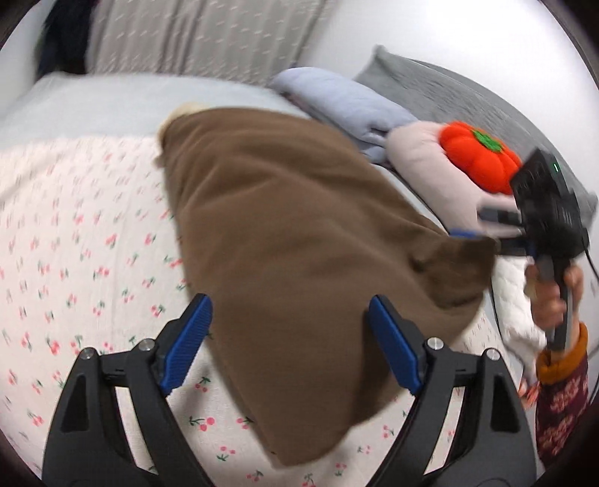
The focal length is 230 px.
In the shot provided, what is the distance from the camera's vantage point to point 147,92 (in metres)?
0.571

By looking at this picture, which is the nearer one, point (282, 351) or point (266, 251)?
point (282, 351)

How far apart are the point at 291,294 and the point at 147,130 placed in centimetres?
47.5

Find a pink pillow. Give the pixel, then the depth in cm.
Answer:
[419, 161], 60.7 cm

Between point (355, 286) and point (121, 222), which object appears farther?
point (121, 222)

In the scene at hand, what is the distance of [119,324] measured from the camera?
5.39 inches

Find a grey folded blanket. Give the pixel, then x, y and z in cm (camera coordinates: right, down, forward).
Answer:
[337, 101], at (18.5, -51.2, 74.3)

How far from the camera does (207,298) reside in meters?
0.108

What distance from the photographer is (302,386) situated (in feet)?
0.330

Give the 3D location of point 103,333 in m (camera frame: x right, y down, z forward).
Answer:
(-0.146, 0.076, 0.127)

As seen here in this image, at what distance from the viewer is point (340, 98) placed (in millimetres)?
748

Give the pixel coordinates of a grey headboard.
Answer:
[468, 94]

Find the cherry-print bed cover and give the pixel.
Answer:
(75, 244)

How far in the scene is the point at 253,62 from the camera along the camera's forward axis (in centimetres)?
165.7

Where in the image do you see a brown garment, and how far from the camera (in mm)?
(285, 240), 138 mm

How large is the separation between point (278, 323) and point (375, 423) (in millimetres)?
155

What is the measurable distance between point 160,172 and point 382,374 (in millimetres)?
341

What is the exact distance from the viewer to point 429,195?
60.3 cm

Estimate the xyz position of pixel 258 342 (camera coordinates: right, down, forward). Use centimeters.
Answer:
(-1.6, 5.5, 11.4)

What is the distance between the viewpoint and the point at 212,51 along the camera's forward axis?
1414 millimetres

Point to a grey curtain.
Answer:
(187, 38)

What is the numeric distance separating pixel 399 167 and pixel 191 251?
2.367 feet

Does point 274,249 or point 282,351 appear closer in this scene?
point 282,351
